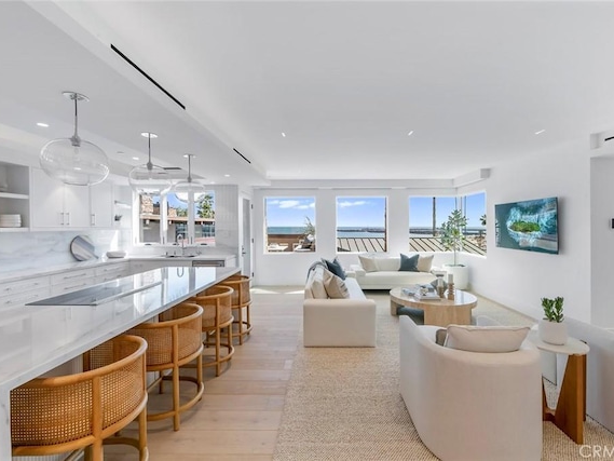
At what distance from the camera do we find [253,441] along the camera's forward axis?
217cm

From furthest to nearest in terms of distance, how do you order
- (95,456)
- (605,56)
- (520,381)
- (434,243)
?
(434,243) > (605,56) > (520,381) > (95,456)

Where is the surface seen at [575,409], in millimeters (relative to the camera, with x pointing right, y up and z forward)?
(1772, -1180, 2057)

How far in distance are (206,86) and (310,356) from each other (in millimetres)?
2850

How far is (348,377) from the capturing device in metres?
3.01

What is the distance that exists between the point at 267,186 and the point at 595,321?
248 inches

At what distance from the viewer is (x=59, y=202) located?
4694 millimetres

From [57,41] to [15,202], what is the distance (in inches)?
148

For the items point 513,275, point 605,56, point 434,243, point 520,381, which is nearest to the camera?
point 520,381

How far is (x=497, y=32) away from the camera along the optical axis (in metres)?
1.87

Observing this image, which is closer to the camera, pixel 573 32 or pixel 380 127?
pixel 573 32

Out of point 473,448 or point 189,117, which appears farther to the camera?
point 189,117

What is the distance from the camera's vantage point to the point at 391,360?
3.39 m

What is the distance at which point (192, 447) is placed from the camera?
2127mm

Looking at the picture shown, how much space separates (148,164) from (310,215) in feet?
16.7

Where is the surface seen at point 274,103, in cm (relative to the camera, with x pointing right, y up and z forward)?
(-30, 119, 297)

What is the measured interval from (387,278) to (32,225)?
589 centimetres

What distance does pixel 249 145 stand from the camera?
15.1 ft

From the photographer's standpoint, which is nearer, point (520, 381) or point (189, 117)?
point (520, 381)

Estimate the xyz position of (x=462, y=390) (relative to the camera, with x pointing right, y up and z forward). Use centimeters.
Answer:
(90, -92, 181)

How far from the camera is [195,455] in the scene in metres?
2.06

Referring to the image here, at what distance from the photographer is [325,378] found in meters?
3.00

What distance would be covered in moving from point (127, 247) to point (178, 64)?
17.5 ft
